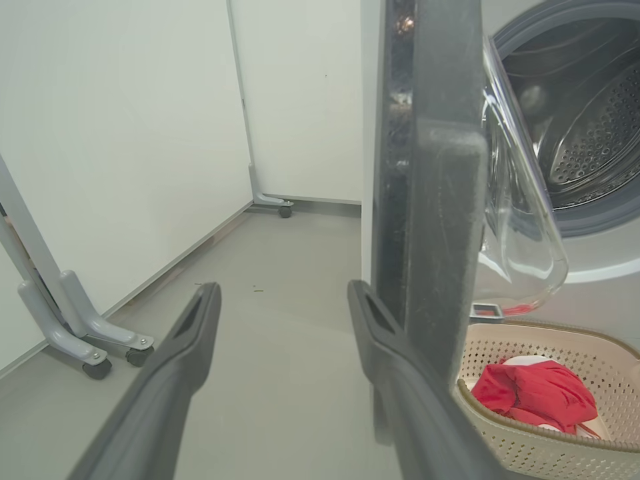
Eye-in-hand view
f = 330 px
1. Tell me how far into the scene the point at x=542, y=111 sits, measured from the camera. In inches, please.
20
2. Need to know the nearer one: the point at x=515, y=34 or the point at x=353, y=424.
point at x=515, y=34
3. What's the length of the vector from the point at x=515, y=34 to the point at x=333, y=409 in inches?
24
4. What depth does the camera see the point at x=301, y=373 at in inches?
24
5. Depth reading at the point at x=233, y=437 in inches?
19
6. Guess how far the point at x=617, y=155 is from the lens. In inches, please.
20
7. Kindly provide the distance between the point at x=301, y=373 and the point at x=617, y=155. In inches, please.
24
